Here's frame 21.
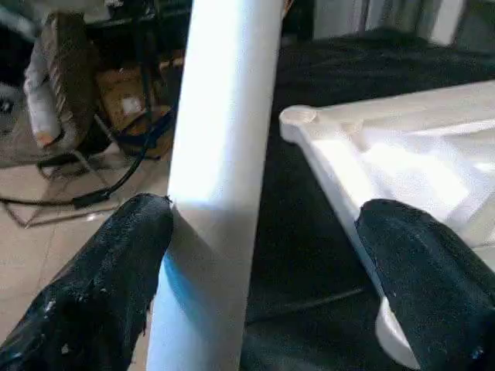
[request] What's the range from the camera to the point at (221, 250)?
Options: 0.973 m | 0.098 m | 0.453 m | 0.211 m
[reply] 0.098 m
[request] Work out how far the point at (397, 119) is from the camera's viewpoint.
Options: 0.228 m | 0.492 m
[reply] 0.492 m
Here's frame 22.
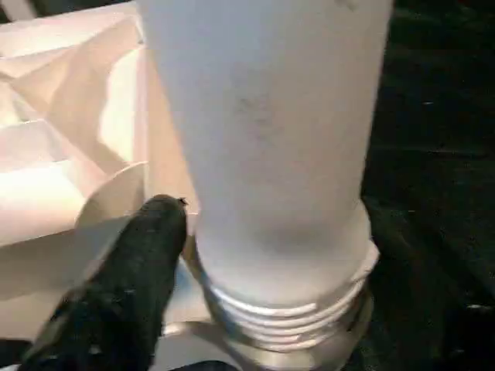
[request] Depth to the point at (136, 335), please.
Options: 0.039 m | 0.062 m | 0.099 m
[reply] 0.062 m
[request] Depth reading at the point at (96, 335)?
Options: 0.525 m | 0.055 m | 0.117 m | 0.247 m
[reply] 0.055 m
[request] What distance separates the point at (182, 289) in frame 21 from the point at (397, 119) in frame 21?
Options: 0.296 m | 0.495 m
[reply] 0.495 m
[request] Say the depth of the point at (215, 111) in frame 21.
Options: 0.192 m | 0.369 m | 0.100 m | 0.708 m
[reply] 0.100 m
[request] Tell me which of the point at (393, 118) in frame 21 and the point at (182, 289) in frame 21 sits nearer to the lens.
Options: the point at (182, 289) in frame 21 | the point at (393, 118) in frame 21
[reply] the point at (182, 289) in frame 21
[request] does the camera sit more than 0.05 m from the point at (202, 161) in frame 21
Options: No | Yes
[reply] Yes
